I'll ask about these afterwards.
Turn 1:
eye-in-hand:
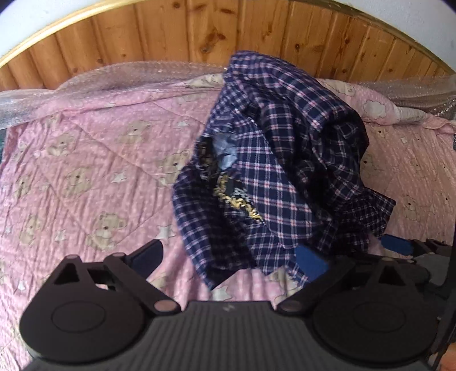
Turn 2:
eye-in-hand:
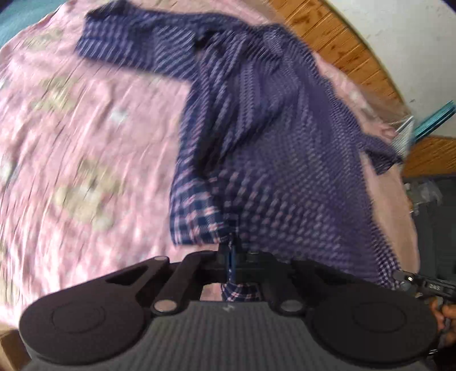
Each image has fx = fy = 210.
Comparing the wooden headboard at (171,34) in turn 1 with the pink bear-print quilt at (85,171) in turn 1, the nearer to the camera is the pink bear-print quilt.
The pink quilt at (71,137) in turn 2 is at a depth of 15.1 centimetres.
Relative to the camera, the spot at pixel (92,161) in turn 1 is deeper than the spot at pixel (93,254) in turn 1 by 6.7 centimetres.
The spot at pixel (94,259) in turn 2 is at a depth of 13.8 centimetres.
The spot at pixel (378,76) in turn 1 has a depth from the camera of 36.9 centimetres.
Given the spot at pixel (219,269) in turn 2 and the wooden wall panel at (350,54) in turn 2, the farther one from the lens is the wooden wall panel at (350,54) in turn 2.
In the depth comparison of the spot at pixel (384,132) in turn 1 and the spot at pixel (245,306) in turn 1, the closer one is the spot at pixel (245,306) in turn 1.
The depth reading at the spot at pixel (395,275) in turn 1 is 6.6 centimetres.
